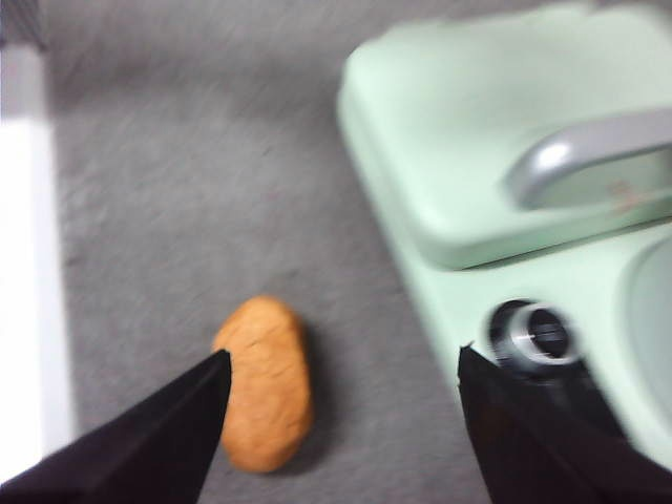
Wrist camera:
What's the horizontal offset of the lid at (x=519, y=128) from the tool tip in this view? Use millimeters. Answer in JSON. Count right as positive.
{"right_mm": 103}
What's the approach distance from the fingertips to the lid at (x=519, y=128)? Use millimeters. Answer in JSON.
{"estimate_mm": 183}
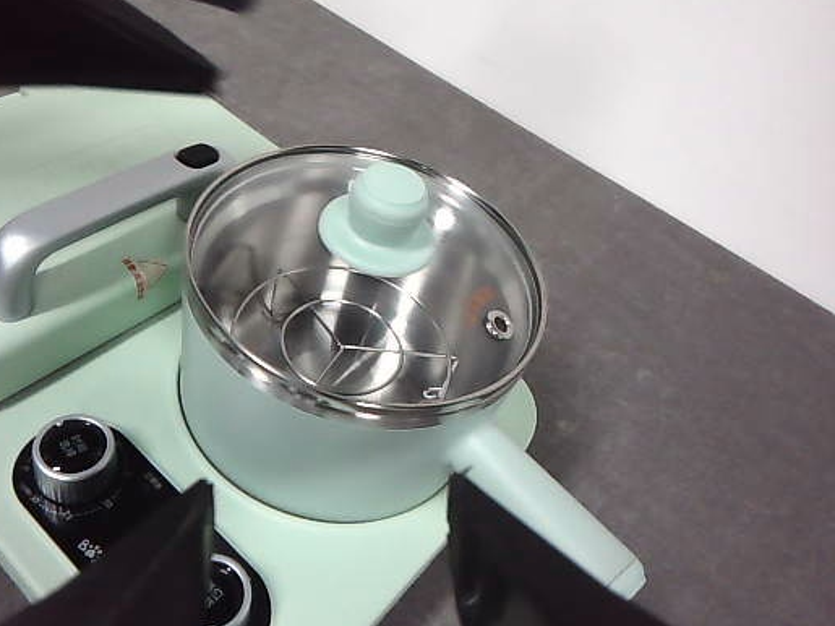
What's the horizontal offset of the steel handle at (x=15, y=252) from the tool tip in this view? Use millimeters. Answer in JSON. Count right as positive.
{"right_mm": -133}
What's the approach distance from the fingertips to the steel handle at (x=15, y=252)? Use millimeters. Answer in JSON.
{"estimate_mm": 197}
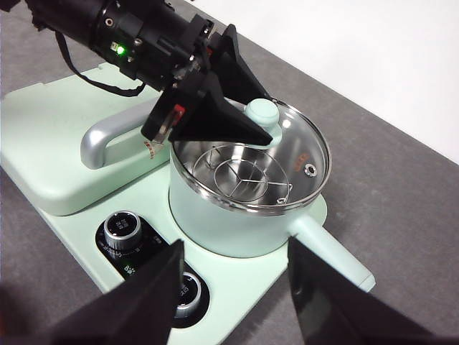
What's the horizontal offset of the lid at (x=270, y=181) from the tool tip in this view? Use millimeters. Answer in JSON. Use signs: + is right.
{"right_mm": 39}
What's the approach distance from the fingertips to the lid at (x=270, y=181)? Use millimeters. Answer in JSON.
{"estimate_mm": 231}
